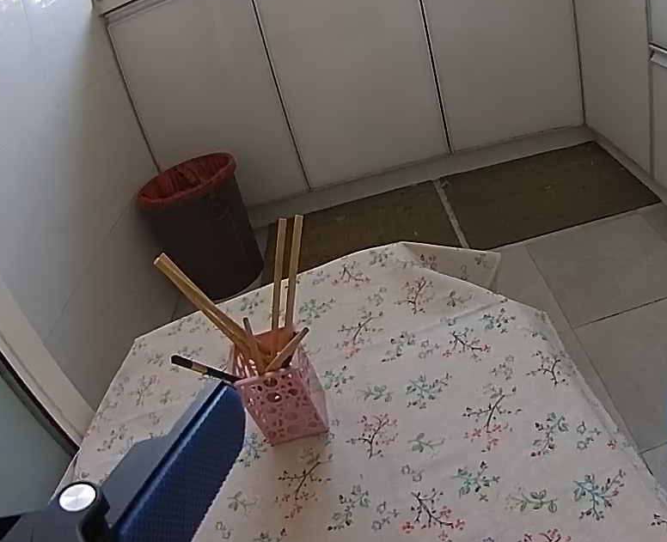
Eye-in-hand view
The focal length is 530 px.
Input: Is pixel (217, 436) or pixel (241, 487) the nearer one?
Output: Pixel (217, 436)
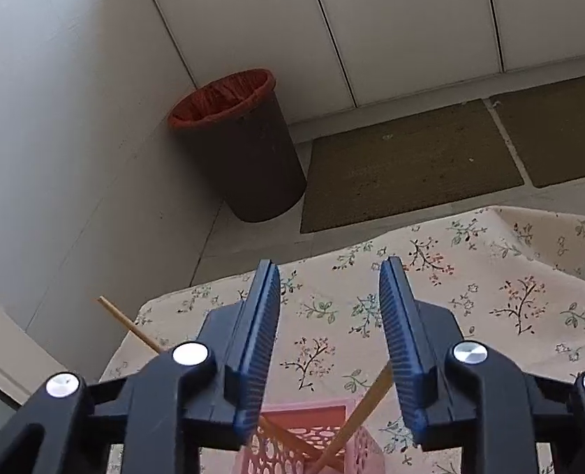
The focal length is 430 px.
Input: Is pixel (207, 436) or pixel (321, 233) the nearer one?
Output: Pixel (207, 436)
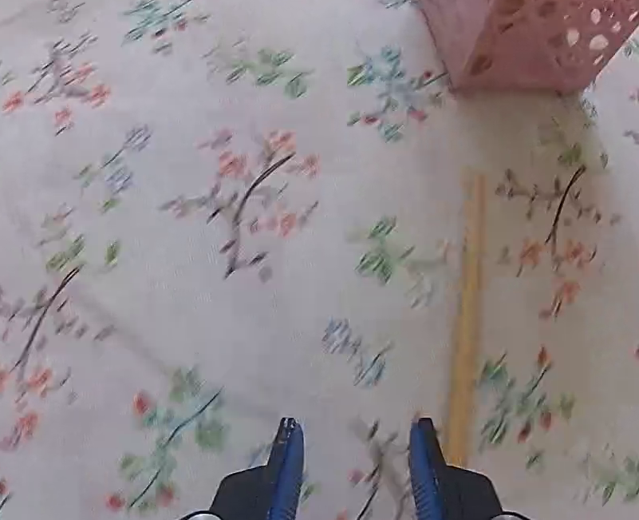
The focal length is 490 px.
Input: Is pixel (84, 111) or pixel (108, 397) the nearer one?
Output: Pixel (108, 397)
